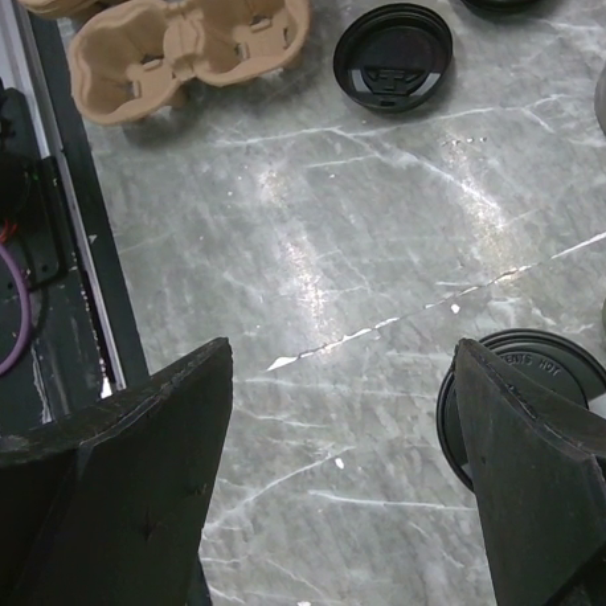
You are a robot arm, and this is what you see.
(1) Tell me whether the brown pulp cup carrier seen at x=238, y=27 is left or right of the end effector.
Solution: left
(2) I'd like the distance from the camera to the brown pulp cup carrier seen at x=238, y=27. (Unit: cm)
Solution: 44.7 centimetres
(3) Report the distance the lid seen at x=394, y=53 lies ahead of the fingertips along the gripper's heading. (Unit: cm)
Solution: 32.0 centimetres
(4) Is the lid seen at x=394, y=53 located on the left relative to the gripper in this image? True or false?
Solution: false
